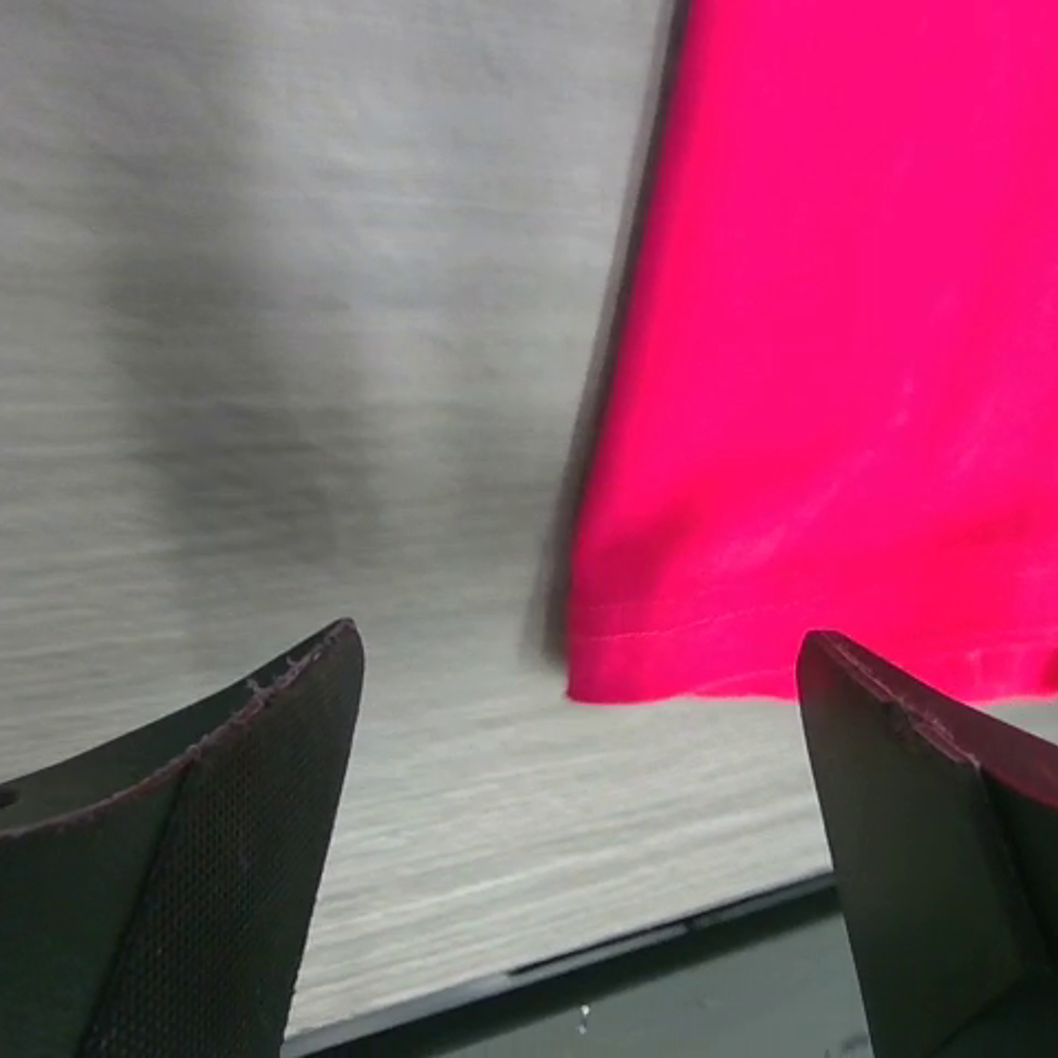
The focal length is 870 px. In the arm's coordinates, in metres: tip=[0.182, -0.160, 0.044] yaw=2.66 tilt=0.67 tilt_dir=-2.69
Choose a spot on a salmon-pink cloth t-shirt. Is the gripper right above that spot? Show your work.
Salmon-pink cloth t-shirt: at (973, 258)
Going straight down, the gripper lands at: (520, 574)
Gap right in the image: about 0.108 m
Gap up in the image: about 0.059 m
Image right, in the arm's axes = (cos(yaw), sin(yaw)) = (cos(2.66), sin(2.66)) = (-0.886, 0.463)
Image up, in the arm's axes = (-sin(yaw), cos(yaw)) = (-0.463, -0.886)
Move = gap right * image right + gap up * image up = 0.108 * (-0.886, 0.463) + 0.059 * (-0.463, -0.886) = (-0.123, -0.002) m
New position = tip + move = (0.182, -0.160) + (-0.123, -0.002) = (0.059, -0.162) m
Distance to move = sqrt((-0.123)^2 + (-0.002)^2) = 0.123 m
Lined up (within 0.02 m)? 0.123 >= 0.02, so no
